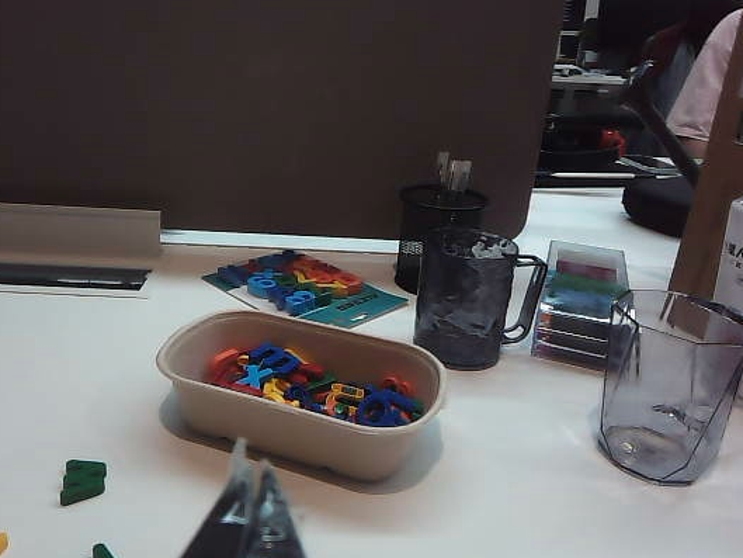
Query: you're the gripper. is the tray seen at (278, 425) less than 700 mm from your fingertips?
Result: Yep
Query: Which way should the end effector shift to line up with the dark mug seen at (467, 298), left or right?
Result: Right
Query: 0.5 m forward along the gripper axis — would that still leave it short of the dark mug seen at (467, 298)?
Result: Nope
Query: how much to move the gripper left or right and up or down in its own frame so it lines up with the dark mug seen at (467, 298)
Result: Right by 122 mm; down by 221 mm
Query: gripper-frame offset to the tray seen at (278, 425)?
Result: Left by 16 mm; down by 214 mm; forward by 201 mm
